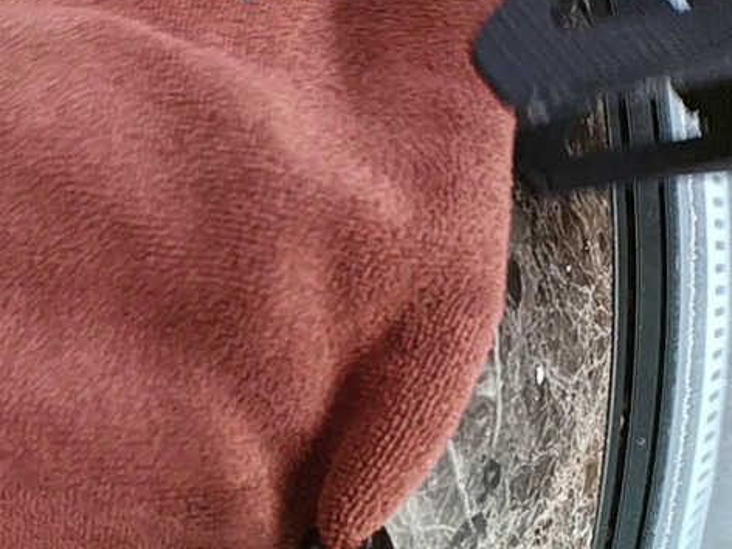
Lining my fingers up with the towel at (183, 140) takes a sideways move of 2.7 centimeters left.
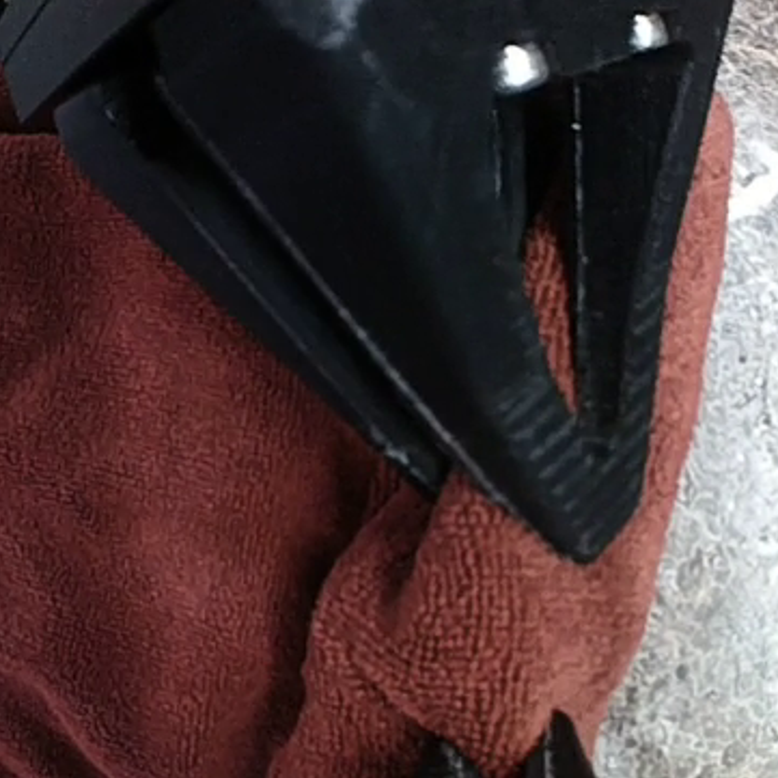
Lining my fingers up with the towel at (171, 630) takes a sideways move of 5.7 centimeters left.
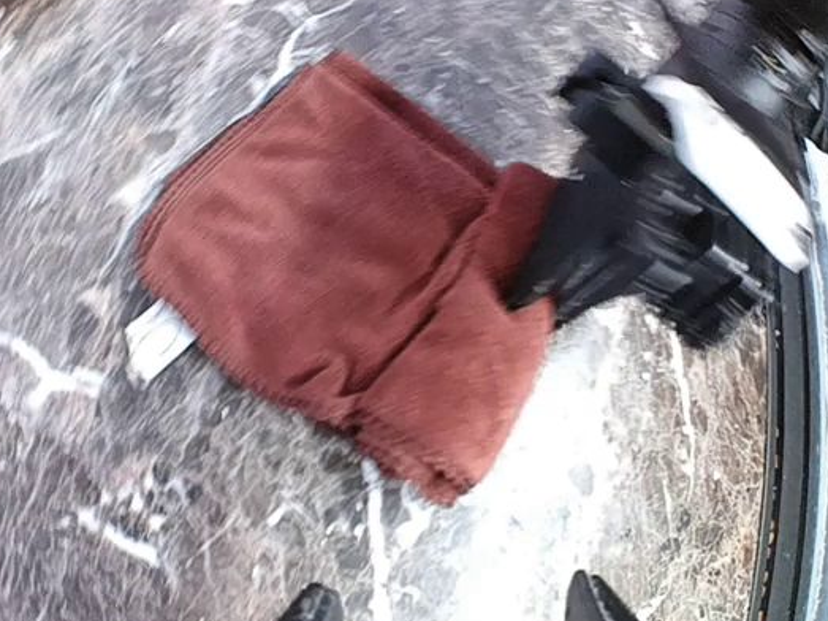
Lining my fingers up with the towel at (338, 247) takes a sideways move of 4.8 centimeters left.
